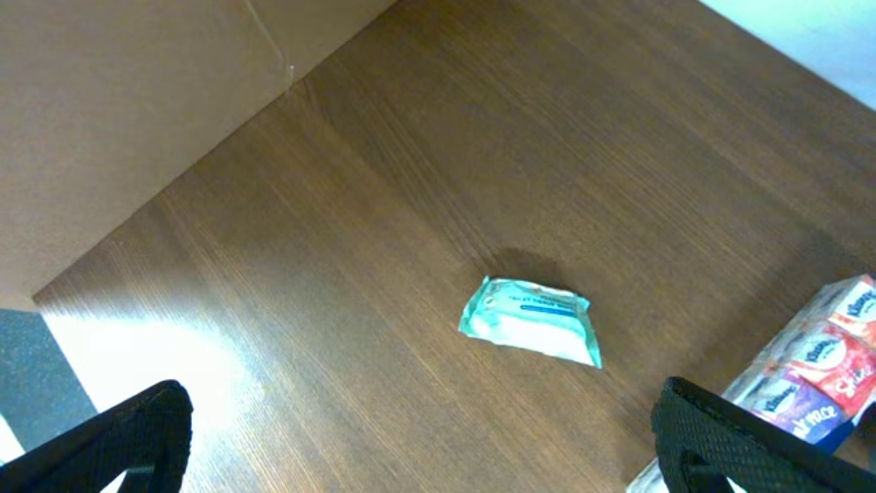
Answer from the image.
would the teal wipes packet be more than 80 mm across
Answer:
nope
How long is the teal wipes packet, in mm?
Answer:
112
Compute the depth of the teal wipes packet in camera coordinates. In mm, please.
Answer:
390
